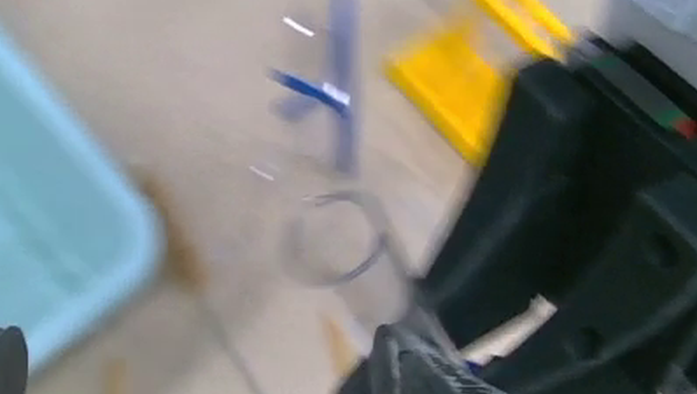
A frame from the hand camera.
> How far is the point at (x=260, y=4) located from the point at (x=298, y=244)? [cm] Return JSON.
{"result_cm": 20.4}
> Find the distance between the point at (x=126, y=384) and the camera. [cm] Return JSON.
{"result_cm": 44.1}
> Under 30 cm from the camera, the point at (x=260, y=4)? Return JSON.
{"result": false}
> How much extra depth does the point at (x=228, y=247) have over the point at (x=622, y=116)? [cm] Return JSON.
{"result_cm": 32.0}
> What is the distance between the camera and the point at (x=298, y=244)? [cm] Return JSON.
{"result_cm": 52.6}
